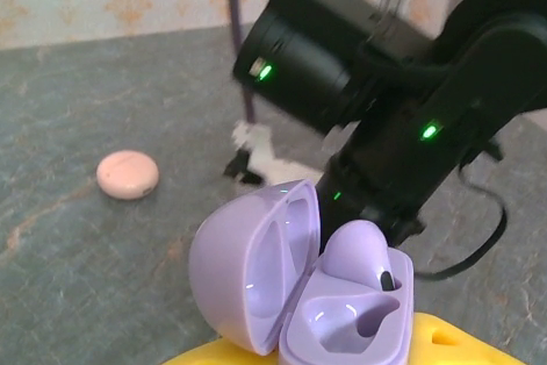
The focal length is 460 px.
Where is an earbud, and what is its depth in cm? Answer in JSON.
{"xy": [355, 255], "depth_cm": 8.7}
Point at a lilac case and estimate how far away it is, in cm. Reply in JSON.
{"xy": [263, 291], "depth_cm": 7.5}
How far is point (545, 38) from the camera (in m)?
0.165
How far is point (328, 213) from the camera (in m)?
0.251
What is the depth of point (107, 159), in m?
0.390
